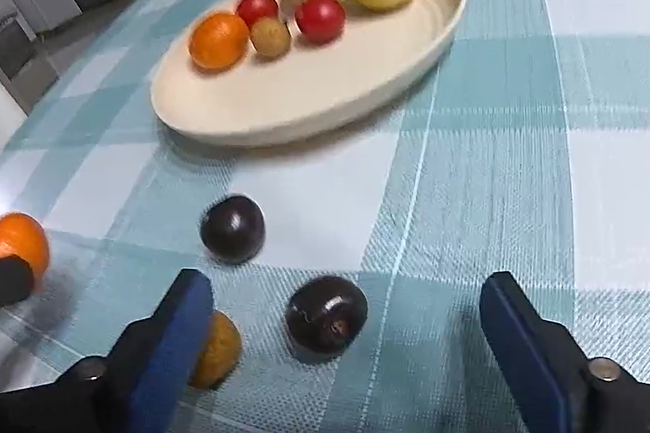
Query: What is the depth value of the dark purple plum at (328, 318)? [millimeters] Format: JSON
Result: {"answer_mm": 129}
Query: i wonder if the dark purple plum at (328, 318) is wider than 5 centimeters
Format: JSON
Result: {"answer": false}
